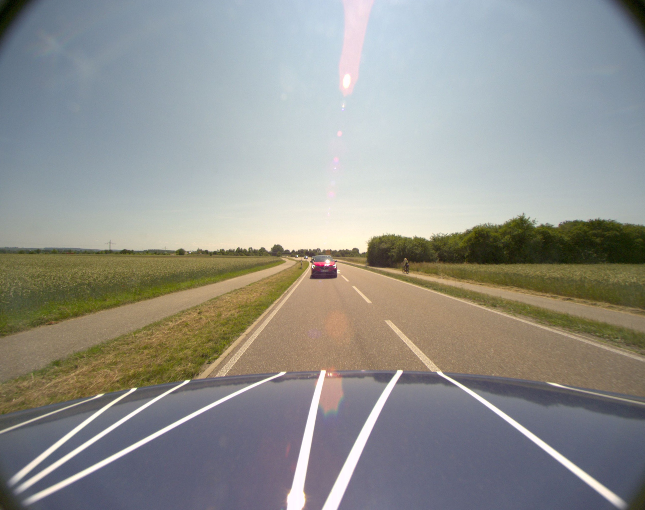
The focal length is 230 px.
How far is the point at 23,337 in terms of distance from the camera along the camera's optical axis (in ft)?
18.1

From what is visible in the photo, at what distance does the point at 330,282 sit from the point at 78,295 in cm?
1110

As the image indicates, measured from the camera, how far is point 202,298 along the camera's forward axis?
10.4m

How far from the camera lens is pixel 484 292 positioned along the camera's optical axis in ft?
40.7

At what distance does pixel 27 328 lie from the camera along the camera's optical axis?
5.73m

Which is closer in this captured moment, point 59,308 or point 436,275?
point 59,308

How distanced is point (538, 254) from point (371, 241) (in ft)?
77.4

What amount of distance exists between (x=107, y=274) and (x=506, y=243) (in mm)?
43856

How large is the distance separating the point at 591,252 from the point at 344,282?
39532 mm

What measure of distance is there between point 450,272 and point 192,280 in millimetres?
21233

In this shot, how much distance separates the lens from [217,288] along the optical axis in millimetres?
13349

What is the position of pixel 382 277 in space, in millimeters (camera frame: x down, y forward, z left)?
(1389, 15773, -4065)

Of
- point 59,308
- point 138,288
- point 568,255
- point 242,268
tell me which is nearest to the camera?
point 59,308

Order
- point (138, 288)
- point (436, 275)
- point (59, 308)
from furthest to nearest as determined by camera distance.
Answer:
1. point (436, 275)
2. point (138, 288)
3. point (59, 308)

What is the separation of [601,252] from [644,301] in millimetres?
36127

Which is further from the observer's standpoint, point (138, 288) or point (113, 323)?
point (138, 288)

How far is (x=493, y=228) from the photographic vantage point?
125 ft

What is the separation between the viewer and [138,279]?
12.0m

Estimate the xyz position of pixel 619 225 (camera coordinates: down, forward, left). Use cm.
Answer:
(-461, 3234, -4223)

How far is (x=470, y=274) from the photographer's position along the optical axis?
1813 cm

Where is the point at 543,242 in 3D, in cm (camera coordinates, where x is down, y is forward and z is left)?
(-216, 3262, -3168)

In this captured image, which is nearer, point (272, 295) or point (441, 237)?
point (272, 295)

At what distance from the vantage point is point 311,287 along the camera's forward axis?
38.9 ft
